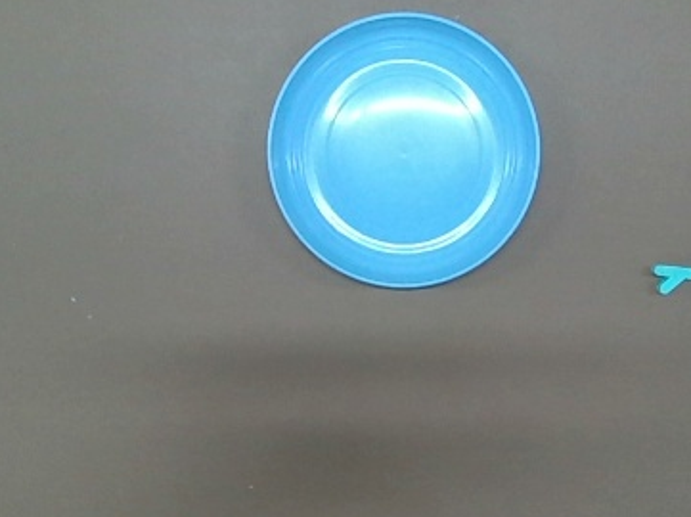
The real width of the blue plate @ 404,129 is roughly 7.7 inches.
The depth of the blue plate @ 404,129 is 21.7 inches.
